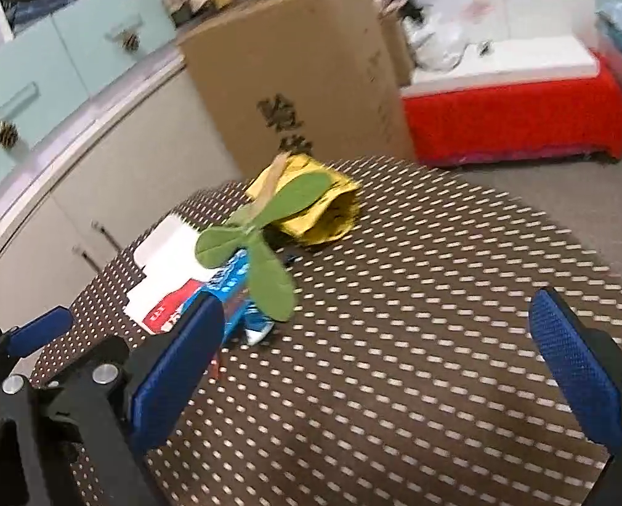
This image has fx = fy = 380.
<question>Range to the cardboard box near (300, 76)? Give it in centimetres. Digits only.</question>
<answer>81.9</answer>
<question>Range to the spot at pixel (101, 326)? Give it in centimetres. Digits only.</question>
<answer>35.3</answer>
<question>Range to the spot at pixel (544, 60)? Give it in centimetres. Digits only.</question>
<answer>95.9</answer>
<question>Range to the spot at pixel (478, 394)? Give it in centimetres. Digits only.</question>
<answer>18.5</answer>
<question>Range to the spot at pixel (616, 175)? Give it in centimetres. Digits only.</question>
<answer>99.5</answer>
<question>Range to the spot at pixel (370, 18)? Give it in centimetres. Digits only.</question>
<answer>86.5</answer>
